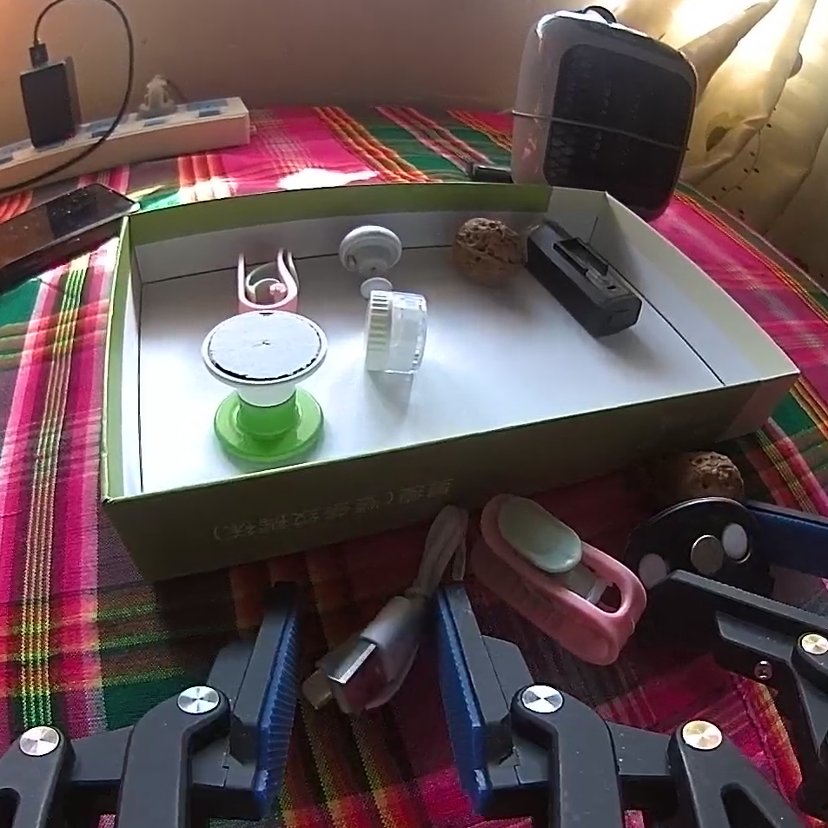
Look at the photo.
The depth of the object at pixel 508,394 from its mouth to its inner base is 0.036 meters.
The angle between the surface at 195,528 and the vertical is 1°.
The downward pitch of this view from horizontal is 45°.
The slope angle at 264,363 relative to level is 1°.
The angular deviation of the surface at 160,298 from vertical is 88°.
